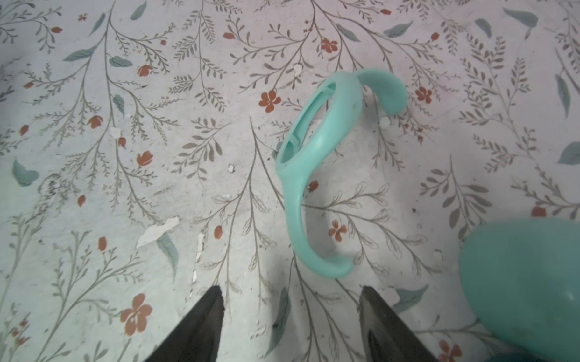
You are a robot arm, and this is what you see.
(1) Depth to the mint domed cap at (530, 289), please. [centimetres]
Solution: 9.9 cm from the camera.
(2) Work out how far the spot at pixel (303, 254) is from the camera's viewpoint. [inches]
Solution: The spot at pixel (303, 254) sits about 4.7 in away.
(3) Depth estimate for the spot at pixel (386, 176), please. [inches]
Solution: The spot at pixel (386, 176) sits about 6.0 in away.
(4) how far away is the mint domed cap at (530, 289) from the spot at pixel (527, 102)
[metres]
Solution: About 0.149 m, straight-line.
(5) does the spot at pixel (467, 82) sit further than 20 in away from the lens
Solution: No.
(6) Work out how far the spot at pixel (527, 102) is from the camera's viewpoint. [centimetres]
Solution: Looks like 16.8 cm.
